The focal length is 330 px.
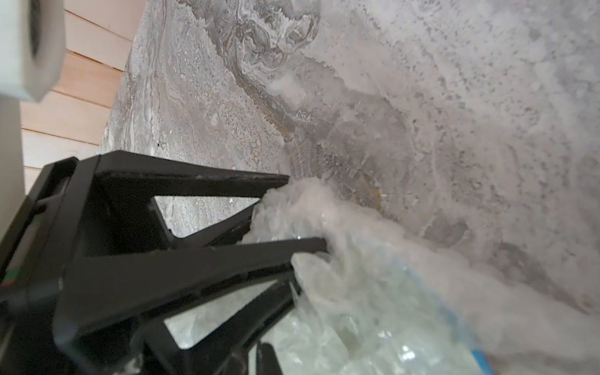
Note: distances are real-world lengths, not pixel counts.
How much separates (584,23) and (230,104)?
0.203m

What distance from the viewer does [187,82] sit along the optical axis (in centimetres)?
30.9

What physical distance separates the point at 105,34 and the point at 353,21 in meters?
0.446

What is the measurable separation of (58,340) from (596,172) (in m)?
0.165

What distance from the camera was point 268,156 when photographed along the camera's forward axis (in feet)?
0.728

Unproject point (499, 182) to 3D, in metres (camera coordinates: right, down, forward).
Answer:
(0.074, -0.002, 0.136)

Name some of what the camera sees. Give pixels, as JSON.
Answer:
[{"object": "small round bowl", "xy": [478, 352]}]

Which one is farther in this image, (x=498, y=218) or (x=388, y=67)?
(x=388, y=67)

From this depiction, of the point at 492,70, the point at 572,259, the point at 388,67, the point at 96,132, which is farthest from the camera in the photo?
the point at 96,132

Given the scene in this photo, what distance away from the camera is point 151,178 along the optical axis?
12.5cm

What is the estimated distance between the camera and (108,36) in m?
0.464

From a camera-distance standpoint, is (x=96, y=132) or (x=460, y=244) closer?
(x=460, y=244)

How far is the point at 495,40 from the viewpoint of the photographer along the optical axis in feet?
0.467

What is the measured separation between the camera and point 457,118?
0.486 ft

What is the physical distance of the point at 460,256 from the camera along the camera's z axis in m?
0.138

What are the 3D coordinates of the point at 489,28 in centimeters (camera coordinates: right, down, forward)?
(7.6, -6.1, 14.4)

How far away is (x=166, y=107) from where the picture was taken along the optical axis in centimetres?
33.6

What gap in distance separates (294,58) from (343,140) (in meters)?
0.069
